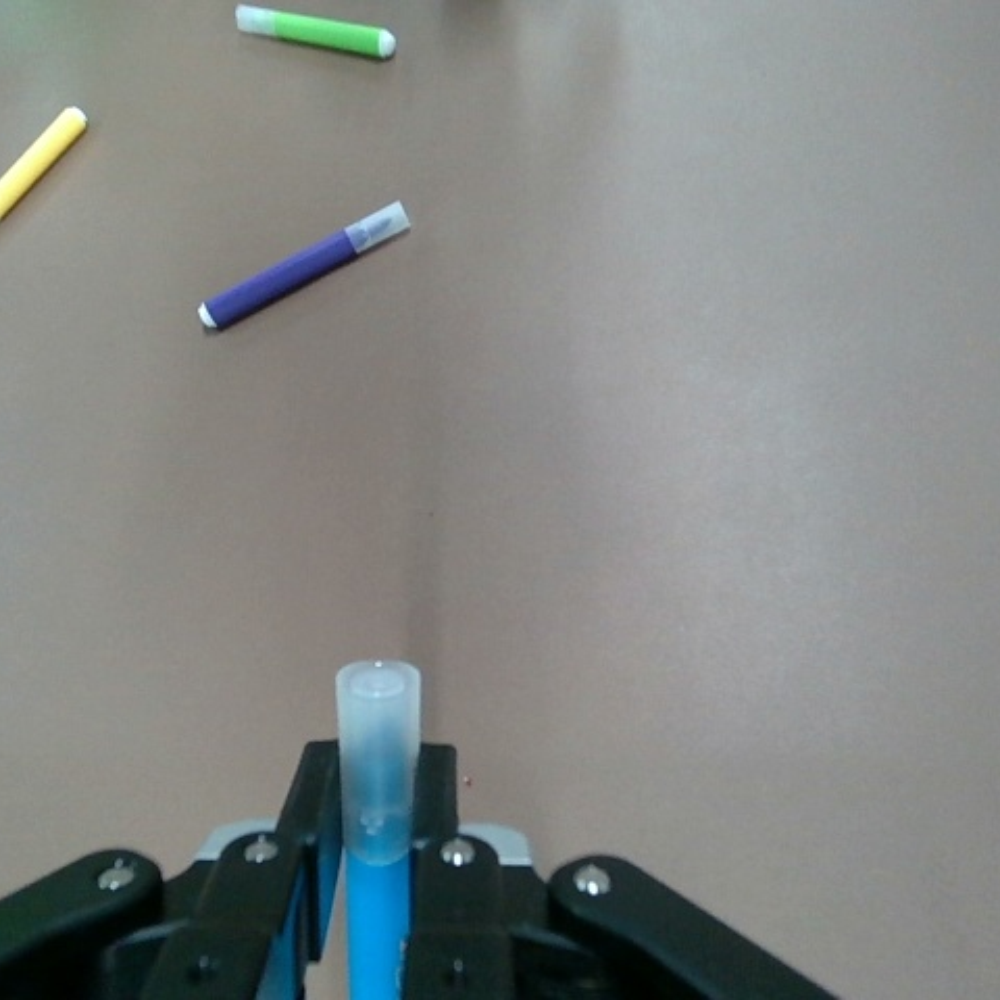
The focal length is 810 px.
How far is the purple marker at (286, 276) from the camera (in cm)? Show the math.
True size ~ 13.1 cm
Edge pixels: (202, 321), (405, 214)
Size in the image = sqrt((405 - 202)**2 + (321 - 214)**2) = 229 px
Depth = focal length * true size / size in the image = 810 * 13.1 / 229 = 46.3 cm
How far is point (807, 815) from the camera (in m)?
0.30
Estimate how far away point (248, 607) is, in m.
0.39
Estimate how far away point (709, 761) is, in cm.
31.7
